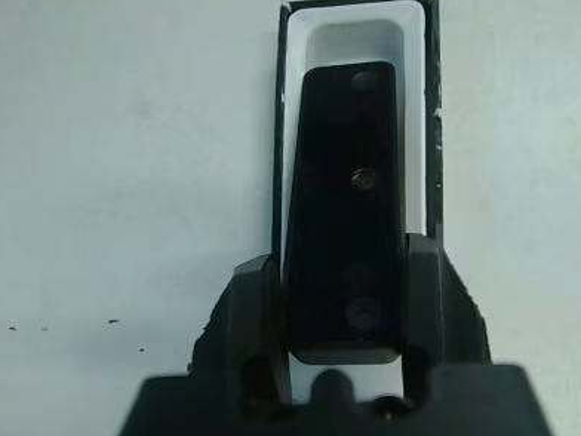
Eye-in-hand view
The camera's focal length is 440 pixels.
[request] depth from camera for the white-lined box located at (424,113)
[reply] roughly 12.8 centimetres
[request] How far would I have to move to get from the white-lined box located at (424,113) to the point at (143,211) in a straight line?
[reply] roughly 10.1 centimetres
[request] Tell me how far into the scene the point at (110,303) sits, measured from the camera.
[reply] roughly 15.8 centimetres
